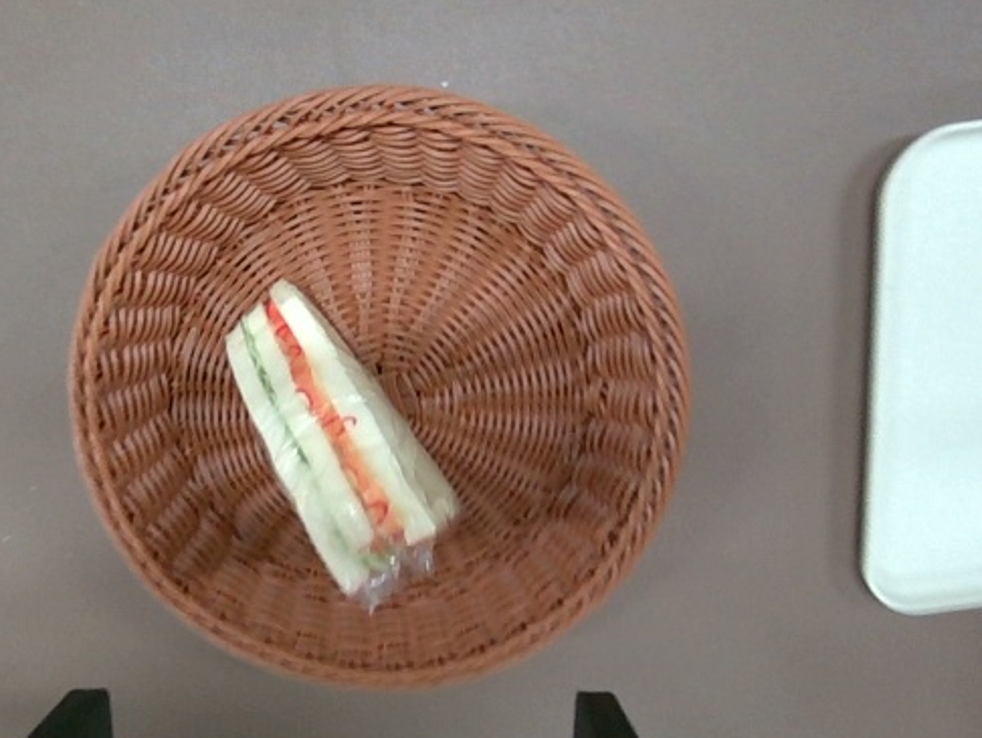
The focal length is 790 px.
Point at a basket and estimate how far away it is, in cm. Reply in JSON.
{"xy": [485, 273], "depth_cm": 39.6}
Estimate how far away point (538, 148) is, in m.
0.34
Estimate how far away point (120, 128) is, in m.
0.38
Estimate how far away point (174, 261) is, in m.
0.37
